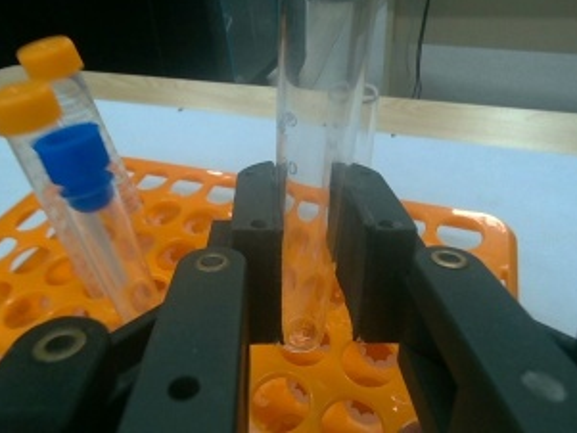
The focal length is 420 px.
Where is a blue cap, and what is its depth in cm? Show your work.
Location: (71, 150)
Endpoints: (62, 129), (101, 208)
Span in the image = √((101 − 62)² + (208 − 129)²) = 88 px
Real span ≈ 2.2 cm
Depth = focal length × real span / span in the image = 420 × 2.2 / 88 = 10.5 cm
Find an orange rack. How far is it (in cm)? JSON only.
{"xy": [330, 389], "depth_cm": 13.0}
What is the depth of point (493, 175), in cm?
27.4
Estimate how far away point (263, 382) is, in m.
0.135
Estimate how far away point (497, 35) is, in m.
1.273
